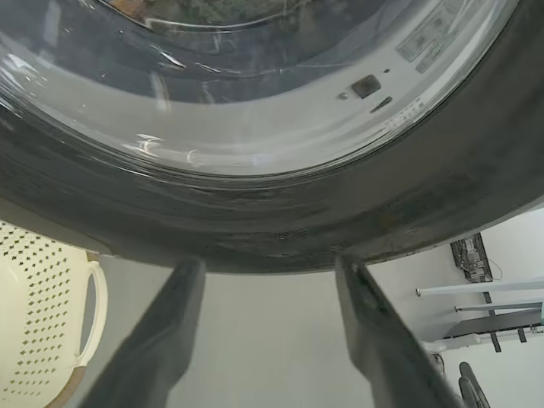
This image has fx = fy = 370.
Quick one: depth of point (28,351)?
About 429 mm
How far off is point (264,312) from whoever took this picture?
About 814 mm
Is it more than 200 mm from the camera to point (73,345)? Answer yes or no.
Yes
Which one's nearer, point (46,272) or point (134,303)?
Point (46,272)
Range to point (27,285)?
About 473 mm
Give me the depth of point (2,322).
About 449 mm
